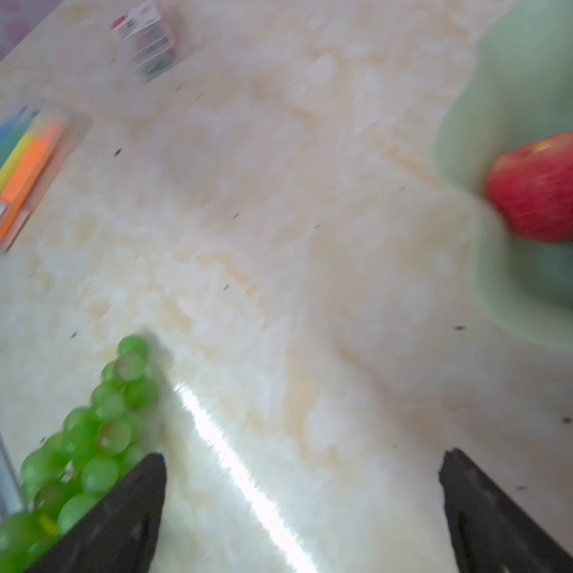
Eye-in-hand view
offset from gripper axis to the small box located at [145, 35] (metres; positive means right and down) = -0.14, -0.14
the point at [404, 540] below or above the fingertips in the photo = below
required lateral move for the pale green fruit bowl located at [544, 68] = right
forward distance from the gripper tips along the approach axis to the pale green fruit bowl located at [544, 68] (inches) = 6
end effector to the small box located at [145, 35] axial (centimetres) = 30
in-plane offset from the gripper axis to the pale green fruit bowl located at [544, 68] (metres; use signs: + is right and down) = 0.15, -0.11
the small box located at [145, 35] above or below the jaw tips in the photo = above
